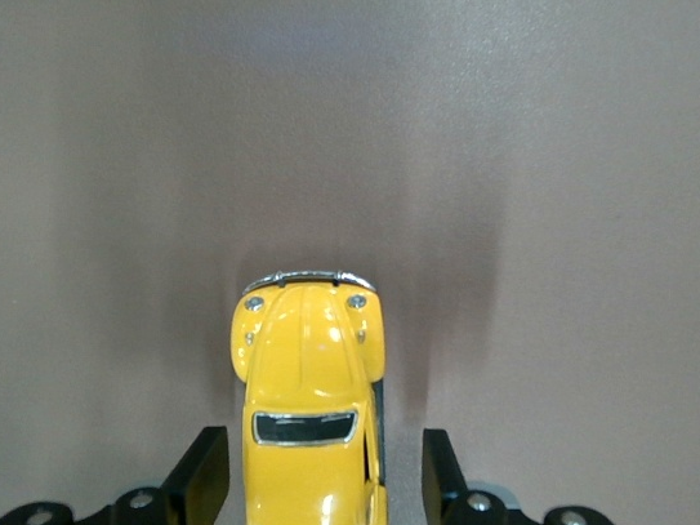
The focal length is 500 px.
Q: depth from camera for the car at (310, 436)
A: 13.5 cm
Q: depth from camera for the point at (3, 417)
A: 16.7 cm
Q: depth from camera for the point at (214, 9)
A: 15.1 cm
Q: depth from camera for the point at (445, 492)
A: 11.8 cm
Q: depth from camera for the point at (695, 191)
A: 15.4 cm
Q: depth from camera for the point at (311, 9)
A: 15.0 cm
